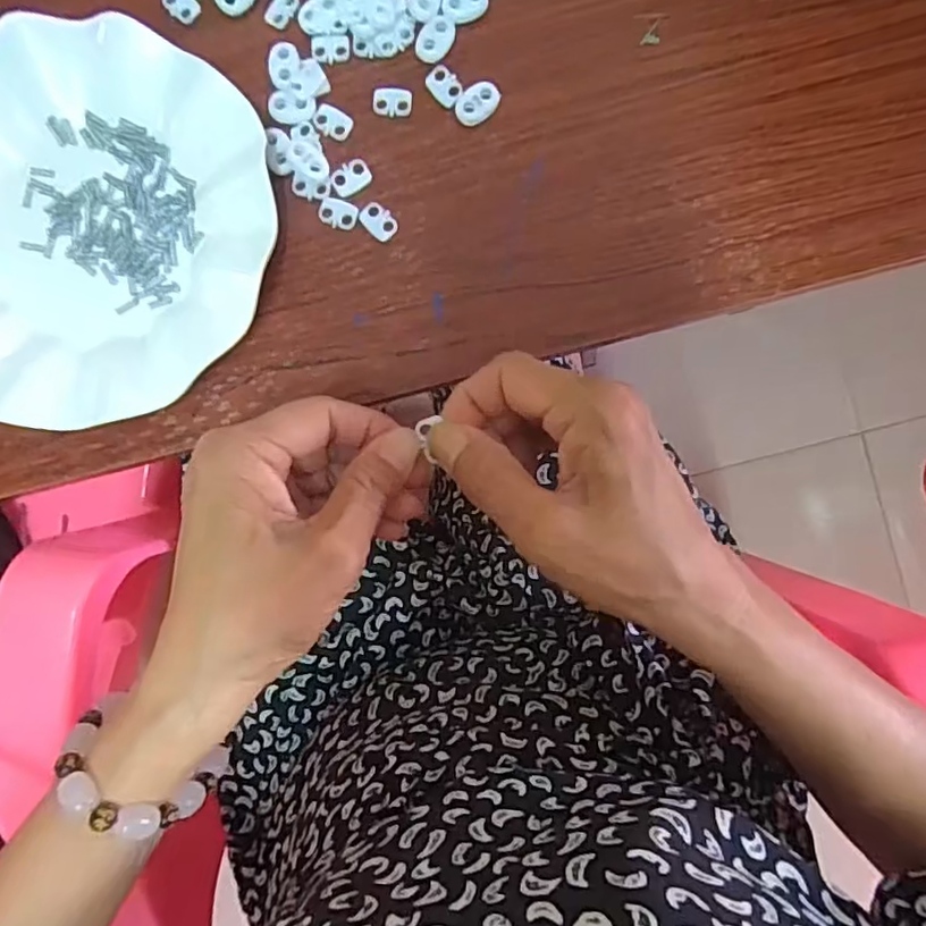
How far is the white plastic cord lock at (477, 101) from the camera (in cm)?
31.0
